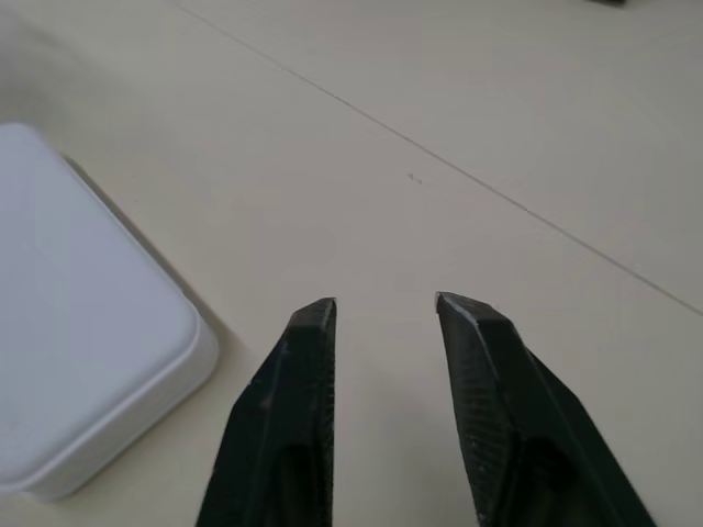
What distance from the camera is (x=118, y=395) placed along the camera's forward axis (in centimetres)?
14.5

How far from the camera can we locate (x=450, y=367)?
0.090 metres

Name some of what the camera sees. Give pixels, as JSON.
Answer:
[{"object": "case", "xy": [88, 363]}]

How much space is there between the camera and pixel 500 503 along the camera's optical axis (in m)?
0.065

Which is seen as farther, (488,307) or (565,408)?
(488,307)

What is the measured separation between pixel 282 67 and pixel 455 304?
298mm

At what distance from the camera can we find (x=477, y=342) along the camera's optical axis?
0.073 m

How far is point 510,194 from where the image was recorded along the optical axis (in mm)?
231

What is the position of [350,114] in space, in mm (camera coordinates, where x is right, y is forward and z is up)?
(6, 285, 100)

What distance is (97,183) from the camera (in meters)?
0.253

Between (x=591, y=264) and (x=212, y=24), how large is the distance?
36.1 centimetres

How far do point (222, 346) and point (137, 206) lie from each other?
0.350 ft

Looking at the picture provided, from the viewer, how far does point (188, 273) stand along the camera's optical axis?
20.9 centimetres

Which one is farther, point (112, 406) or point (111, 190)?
point (111, 190)

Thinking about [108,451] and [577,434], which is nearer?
[577,434]

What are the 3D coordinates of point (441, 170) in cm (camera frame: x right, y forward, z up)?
(5.8, 24.8, 5.4)

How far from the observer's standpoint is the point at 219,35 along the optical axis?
0.365 meters

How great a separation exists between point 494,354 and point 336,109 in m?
0.254
